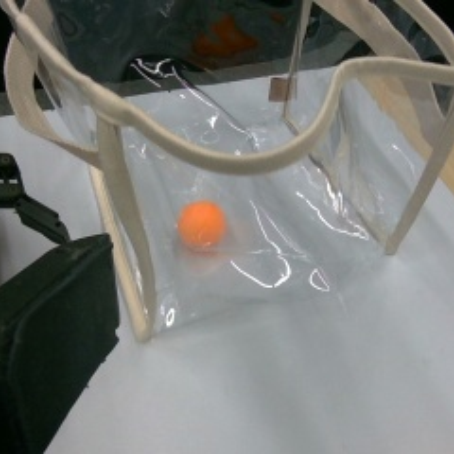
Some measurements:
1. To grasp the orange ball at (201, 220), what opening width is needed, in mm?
39
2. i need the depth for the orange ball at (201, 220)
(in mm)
338
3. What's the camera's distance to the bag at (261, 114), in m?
0.469
